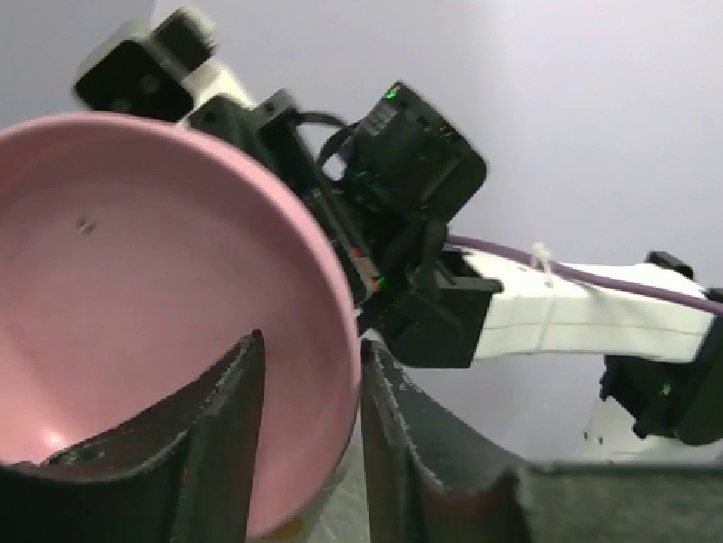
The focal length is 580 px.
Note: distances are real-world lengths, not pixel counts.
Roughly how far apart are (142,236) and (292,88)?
2.309 ft

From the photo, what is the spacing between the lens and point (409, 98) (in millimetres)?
298

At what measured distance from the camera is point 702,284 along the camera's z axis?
2.534ft

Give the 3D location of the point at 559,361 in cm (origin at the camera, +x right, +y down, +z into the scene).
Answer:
(27.4, 12.5, 81.4)

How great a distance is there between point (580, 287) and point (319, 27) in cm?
55.8

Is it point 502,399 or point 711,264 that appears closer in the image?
point 711,264

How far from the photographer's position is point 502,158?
782 millimetres

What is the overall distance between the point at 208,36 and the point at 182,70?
0.020 m

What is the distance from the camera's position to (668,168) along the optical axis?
742 millimetres

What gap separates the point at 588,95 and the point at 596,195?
12.5cm

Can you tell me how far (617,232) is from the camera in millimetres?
773

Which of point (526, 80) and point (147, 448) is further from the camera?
point (526, 80)

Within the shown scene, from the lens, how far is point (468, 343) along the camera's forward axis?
352mm

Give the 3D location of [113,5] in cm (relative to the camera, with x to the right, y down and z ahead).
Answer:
(-32.6, -34.9, 74.7)

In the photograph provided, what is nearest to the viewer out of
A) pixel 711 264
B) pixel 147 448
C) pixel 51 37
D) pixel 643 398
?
pixel 147 448

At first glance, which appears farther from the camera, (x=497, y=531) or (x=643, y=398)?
(x=643, y=398)

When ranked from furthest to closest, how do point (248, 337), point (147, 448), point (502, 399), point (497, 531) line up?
point (502, 399)
point (248, 337)
point (147, 448)
point (497, 531)

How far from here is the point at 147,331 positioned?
159 mm

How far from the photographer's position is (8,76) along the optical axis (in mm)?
644

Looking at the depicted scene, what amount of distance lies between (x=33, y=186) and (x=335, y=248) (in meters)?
0.118

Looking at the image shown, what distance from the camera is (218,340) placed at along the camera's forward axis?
15.8cm

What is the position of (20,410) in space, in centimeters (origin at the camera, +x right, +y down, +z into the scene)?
(-9.4, 3.8, 15.4)

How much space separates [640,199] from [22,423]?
76.5 cm
